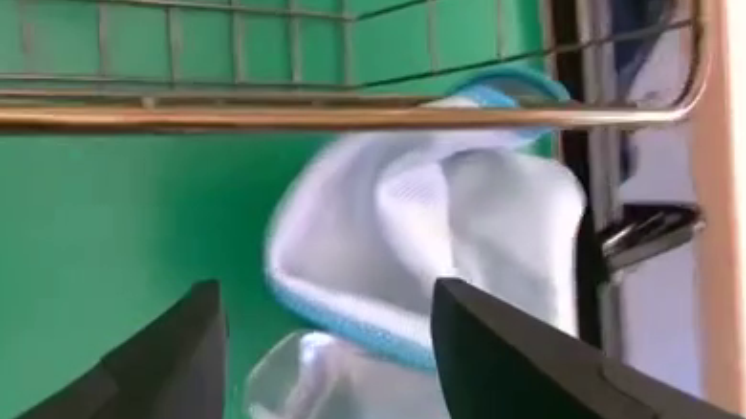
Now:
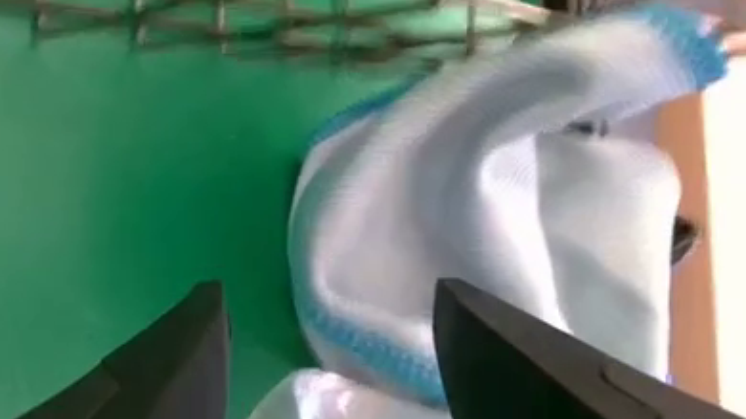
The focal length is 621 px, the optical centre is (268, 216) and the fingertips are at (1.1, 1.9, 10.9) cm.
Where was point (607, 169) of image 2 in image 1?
[522, 182]
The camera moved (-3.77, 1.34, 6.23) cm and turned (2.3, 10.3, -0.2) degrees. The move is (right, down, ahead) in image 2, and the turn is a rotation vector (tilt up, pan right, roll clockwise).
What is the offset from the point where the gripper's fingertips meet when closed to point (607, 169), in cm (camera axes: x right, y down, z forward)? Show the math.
In image 1: (522, 182)
Lens distortion: small
With the camera's turn undone = (522, 182) rotated by (-2.3, -10.3, 0.2) degrees = (399, 209)
Shift in x = 399 − 607 = -208 px
Pixels from centre = 399 − 268 = 131 px
Depth = (focal length × move right − pixels from centre × move ahead) / shift = (621 × (-3.77) − 131 × 6.23) / (-208) = (-2341.17 − 816.13) / (-208) = -3157.3 / (-208) = 15.2 cm
Right of the camera = (x − centre x) × depth / focal length = (607 − 268) × 15.2 / 621 = 8.3 cm
Down from the camera = (y − centre y) × depth / focal length = (169 − 216) × 15.2 / 621 = -1.2 cm
From the fingertips = (right, down, depth) − fingertips = (8.3, -1.2, 15.2) − (1.1, 1.9, 10.9) = (7.2, -3.1, 4.3) cm
Is that point where the fingertips would close? no
